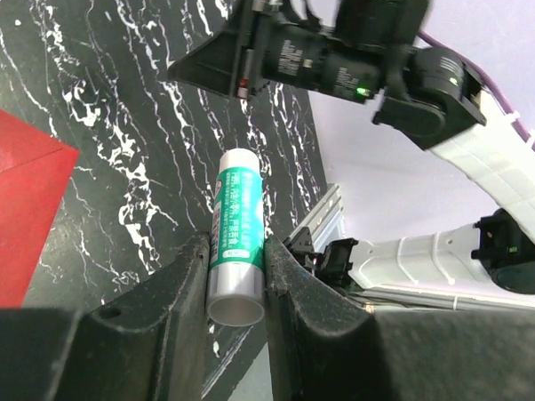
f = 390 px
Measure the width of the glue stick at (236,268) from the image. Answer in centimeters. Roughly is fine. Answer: 2
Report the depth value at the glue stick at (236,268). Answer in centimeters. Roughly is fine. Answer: 12
